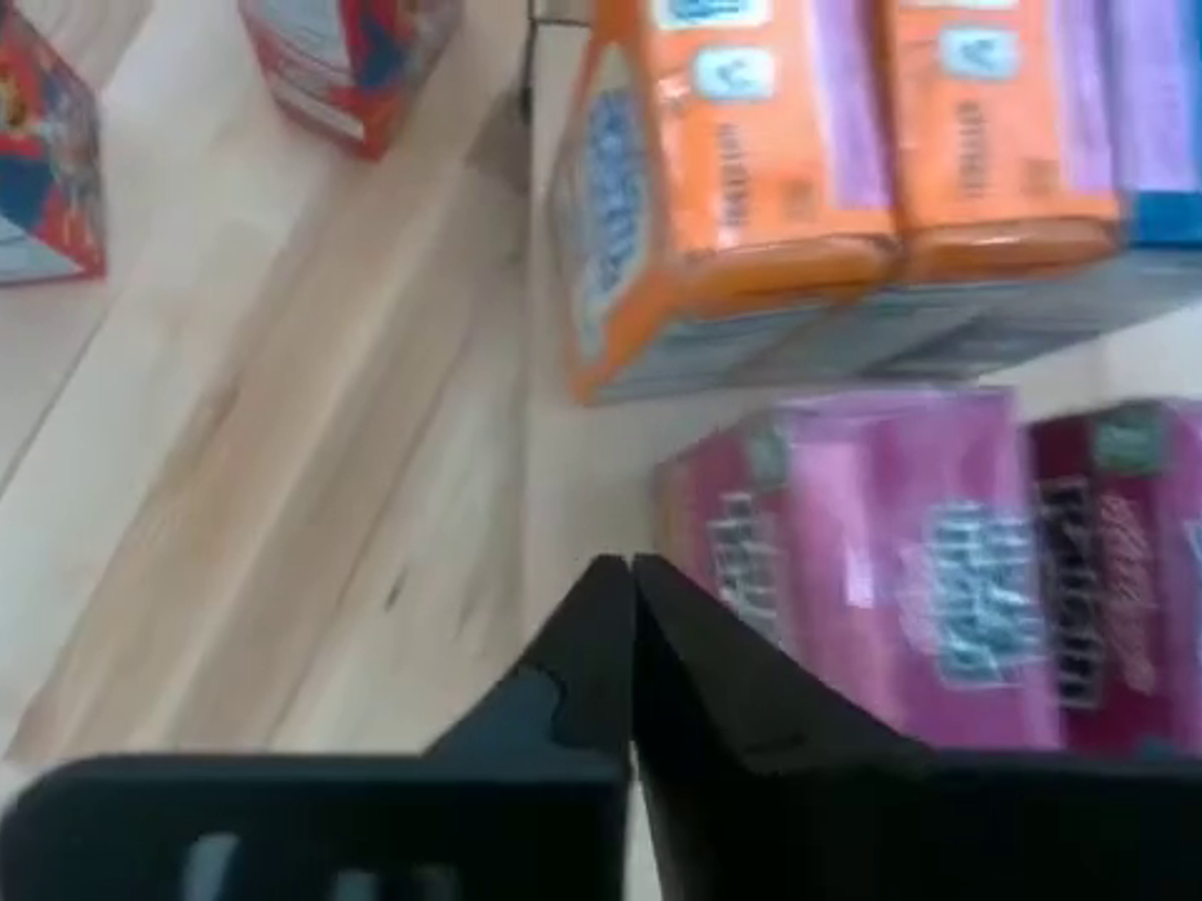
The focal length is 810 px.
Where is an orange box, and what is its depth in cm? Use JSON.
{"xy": [997, 78], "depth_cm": 14.3}
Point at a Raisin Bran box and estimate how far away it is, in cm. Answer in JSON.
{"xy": [842, 509], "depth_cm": 13.8}
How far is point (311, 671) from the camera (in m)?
0.28
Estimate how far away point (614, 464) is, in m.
0.26
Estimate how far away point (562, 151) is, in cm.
23.2
